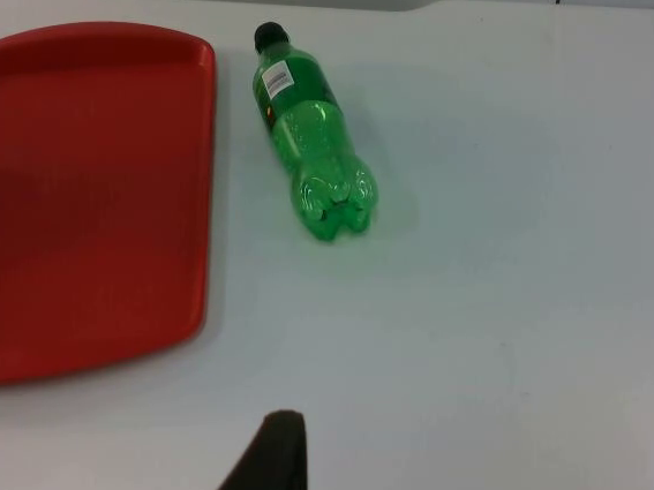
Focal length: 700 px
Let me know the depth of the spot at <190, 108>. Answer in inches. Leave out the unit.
24.8
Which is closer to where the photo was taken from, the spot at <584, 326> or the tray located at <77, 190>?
spot at <584, 326>
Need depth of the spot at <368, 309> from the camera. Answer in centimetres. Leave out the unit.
47.4
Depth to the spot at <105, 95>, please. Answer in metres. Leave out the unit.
0.648
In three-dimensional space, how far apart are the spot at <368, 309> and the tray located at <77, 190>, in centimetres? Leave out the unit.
25.8
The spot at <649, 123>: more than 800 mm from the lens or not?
No.
